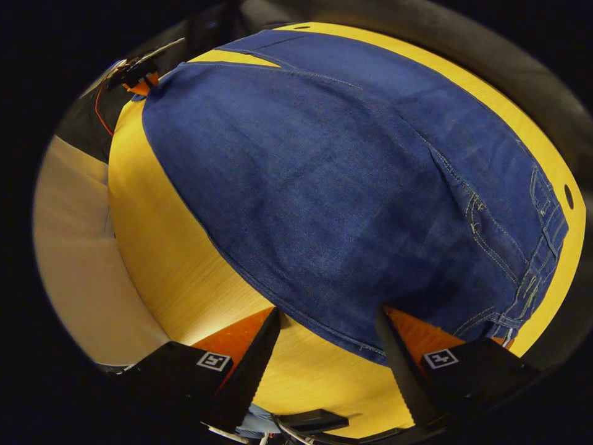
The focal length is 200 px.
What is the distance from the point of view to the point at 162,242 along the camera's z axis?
17.2 cm

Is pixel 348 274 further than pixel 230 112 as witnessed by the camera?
No

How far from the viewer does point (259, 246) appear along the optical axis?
0.150 m

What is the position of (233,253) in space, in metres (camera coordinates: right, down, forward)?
(-0.052, 0.027, 0.153)

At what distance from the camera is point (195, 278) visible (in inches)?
6.26

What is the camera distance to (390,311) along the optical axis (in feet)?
0.369

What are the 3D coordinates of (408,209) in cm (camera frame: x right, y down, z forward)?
(8.4, -1.2, 13.2)

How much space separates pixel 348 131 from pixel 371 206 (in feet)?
0.261

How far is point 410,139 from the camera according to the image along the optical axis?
14.1cm

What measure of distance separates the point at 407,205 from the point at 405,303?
8.6 centimetres

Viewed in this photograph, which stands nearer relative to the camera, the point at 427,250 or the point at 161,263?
the point at 427,250

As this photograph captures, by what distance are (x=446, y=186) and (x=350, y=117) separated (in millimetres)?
112

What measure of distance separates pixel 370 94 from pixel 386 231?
16.1 cm

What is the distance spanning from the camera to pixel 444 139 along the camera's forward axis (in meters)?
0.134

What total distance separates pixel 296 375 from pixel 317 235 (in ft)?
0.499

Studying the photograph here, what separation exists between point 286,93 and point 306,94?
0.075 ft

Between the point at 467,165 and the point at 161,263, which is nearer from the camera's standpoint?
the point at 467,165

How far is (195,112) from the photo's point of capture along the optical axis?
19.8 cm

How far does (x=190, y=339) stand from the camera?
154 mm

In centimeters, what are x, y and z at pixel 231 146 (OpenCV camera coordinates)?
(-6.5, -8.2, 17.1)

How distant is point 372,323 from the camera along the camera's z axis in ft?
0.406
